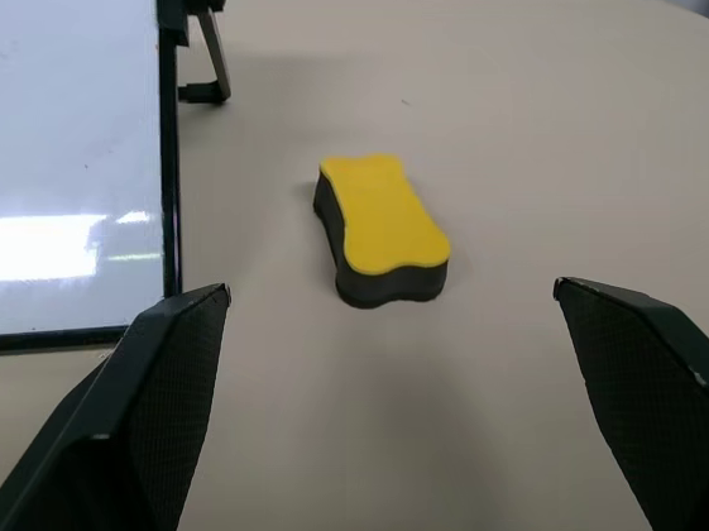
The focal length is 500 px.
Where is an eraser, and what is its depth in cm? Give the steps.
Position in the image: (379, 228)
Endpoints: (328, 244), (429, 214)
Apparent size = √((429 - 328)² + (244 - 214)²) = 105 px
Physical size ≈ 3.8 cm
Depth = focal length · physical size / apparent size = 500 · 3.8 / 105 = 18.1 cm
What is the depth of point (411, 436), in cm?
14.0
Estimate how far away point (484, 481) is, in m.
0.126
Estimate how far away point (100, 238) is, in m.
0.162
